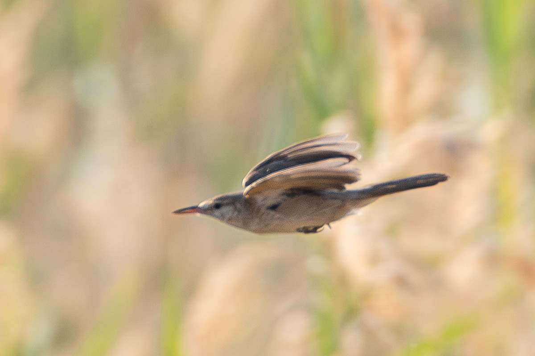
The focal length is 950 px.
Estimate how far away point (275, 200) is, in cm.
60.0
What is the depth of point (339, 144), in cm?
60.1
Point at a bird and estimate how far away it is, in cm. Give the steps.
Pixel: (303, 189)
Edges: (174, 213), (444, 174)
Size in pixels = √((444 − 174)² + (213 − 174)²) = 273 px
Real size ≈ 17.2 cm
Distance = focal length × real size ÷ size in pixels = 950 × 17.2 ÷ 273 = 59.9 cm
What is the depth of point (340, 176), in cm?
60.4
